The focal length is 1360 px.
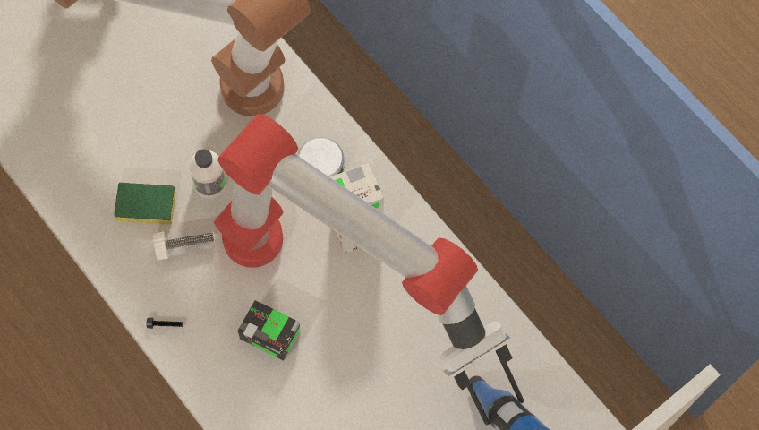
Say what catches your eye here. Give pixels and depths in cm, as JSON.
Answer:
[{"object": "bolt", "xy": [172, 244], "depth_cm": 238.9}]

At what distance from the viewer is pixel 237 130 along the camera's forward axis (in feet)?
8.217

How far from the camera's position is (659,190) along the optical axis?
2.394 m

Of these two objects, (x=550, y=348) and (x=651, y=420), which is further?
(x=550, y=348)

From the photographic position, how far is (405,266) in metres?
2.058

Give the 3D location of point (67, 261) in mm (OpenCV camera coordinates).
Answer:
(-701, 104, 3052)

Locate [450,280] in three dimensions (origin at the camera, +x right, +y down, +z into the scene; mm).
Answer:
(108, 100, 2064)

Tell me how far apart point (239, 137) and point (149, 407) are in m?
1.126

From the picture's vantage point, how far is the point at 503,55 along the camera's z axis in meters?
2.596

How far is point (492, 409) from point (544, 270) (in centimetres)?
90.0

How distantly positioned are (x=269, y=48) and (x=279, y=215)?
0.284 metres

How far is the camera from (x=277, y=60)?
241.9 cm

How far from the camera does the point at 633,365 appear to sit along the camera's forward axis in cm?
298.2

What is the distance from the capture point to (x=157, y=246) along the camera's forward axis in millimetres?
2370

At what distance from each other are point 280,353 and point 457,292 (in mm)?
382

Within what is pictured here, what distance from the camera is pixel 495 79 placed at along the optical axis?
2.700m

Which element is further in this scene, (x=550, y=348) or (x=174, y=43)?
(x=174, y=43)

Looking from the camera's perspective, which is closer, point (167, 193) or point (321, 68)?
point (167, 193)
